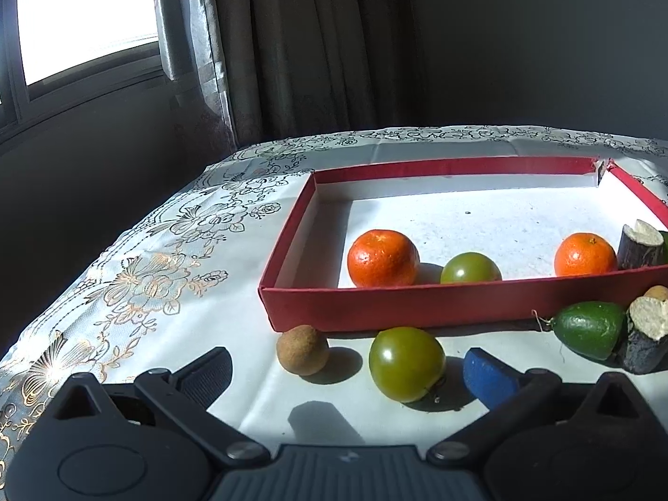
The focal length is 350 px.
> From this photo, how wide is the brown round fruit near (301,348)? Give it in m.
The width of the brown round fruit near (301,348) is 0.026m.
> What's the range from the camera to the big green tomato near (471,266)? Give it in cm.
The big green tomato near (471,266) lies at roughly 18.1cm from the camera.
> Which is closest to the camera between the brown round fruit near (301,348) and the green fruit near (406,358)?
Of the brown round fruit near (301,348) and the green fruit near (406,358), the one in front from the camera's view is the green fruit.
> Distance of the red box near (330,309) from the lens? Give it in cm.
From the viewpoint of this photo, the red box near (330,309) is 18.5cm away.
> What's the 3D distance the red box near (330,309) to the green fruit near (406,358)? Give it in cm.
The direct distance between the red box near (330,309) and the green fruit near (406,358) works out to 5.6cm.
